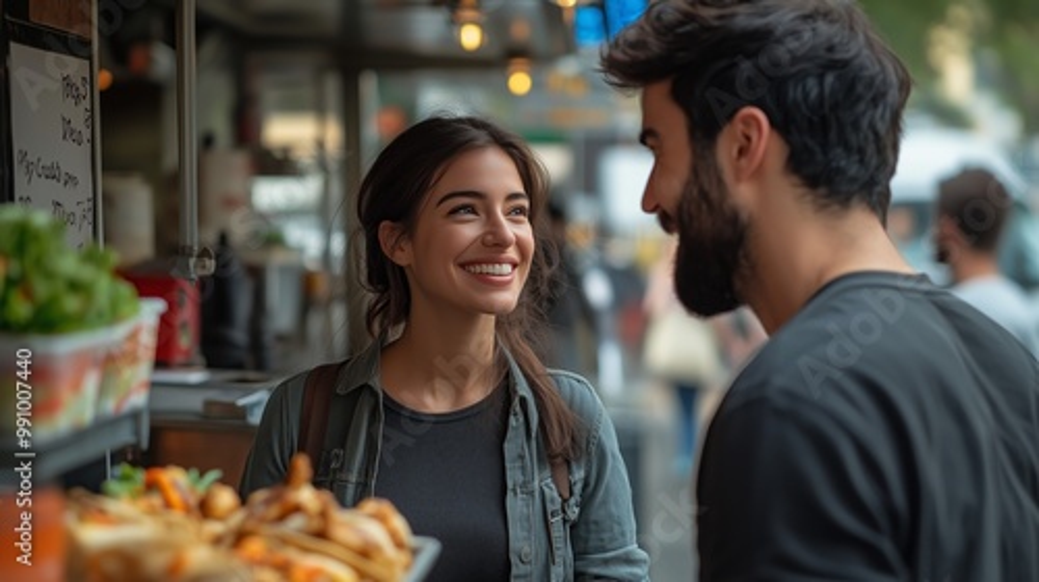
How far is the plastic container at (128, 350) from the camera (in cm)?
174.9
